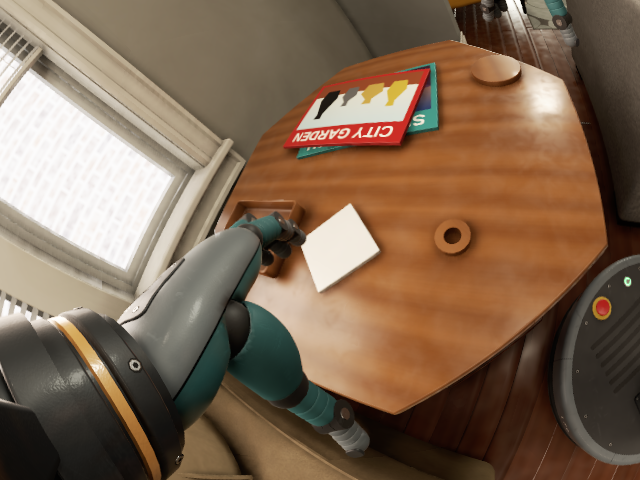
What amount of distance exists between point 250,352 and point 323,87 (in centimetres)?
69.2

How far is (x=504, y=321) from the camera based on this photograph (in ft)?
0.757

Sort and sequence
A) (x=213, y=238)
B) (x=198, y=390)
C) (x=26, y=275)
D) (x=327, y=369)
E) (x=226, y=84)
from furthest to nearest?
(x=226, y=84) → (x=26, y=275) → (x=327, y=369) → (x=213, y=238) → (x=198, y=390)

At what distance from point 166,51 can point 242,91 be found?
292 mm

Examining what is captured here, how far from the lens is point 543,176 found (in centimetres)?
26.1

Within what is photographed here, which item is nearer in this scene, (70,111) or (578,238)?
(578,238)

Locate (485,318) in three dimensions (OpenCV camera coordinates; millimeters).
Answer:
(169, 80, 244)

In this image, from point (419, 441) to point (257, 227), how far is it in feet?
2.296

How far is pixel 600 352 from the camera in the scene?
30.8cm

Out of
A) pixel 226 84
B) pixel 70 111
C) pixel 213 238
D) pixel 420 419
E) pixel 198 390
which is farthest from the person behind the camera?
pixel 70 111

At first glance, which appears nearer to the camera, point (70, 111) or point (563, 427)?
point (563, 427)

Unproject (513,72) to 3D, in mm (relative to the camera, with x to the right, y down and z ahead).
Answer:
(325, -282, 331)

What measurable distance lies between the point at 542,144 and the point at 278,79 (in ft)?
2.976

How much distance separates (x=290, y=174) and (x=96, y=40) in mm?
638

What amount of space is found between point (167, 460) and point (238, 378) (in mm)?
50

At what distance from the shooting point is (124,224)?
5.135 feet

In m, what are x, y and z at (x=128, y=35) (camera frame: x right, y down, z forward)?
(-0.522, -0.557, 0.489)

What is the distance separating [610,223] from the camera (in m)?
0.518

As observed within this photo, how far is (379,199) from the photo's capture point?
39.5 cm

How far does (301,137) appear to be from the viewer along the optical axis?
57.0cm

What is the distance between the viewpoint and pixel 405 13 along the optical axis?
102.1cm

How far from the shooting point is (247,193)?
2.037 feet

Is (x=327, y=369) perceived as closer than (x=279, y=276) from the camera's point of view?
Yes
